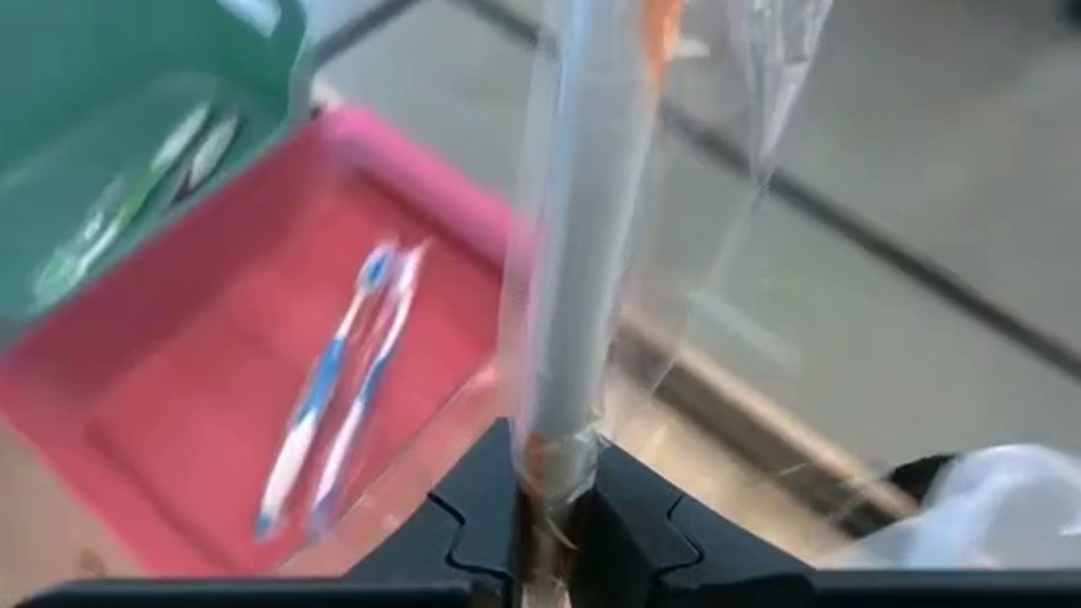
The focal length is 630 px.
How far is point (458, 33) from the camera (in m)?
1.740
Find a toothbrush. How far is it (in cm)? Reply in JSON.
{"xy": [371, 276], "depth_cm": 39.2}
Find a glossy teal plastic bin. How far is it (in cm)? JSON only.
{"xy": [37, 89], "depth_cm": 40.6}
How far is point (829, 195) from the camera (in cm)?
159.1
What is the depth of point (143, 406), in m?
0.362
